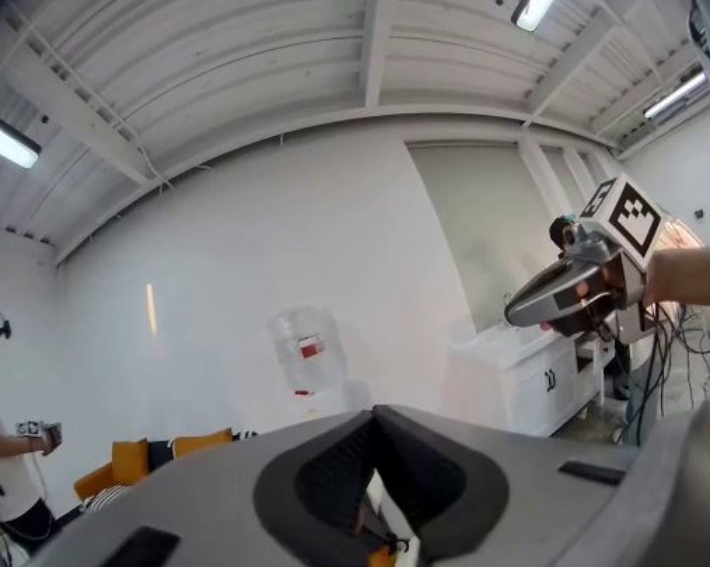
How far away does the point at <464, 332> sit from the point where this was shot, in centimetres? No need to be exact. The depth is 131 cm.
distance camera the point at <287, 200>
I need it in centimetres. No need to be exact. 145 cm or so.
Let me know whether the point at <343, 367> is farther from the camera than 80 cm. yes
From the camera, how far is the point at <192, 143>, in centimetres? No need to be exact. The depth is 130 cm.
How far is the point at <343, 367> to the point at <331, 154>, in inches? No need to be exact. My estimate is 62 in.
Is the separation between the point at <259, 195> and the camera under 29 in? no
